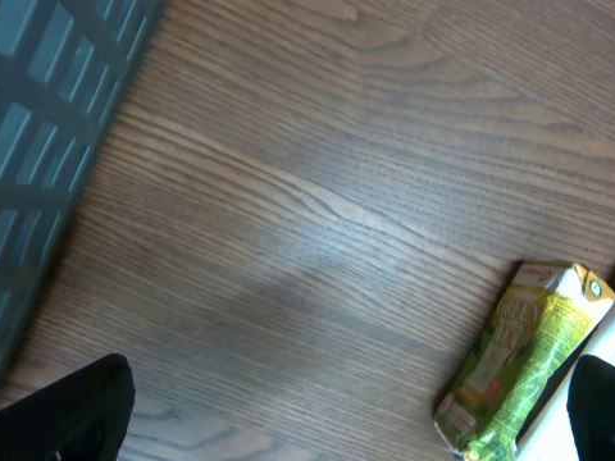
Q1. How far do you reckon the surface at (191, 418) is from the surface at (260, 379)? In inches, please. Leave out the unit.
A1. 1.9

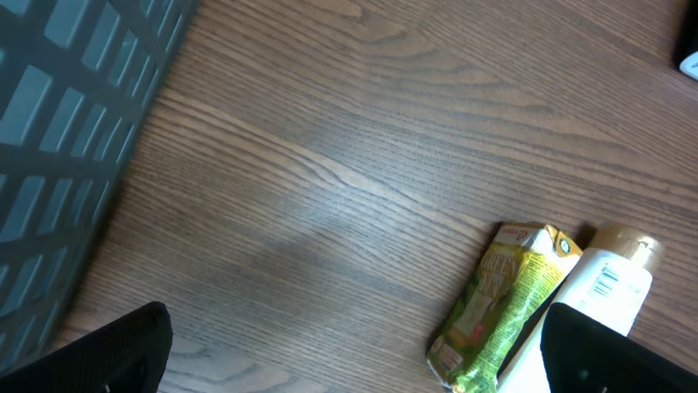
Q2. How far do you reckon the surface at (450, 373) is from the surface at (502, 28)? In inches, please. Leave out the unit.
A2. 11.0

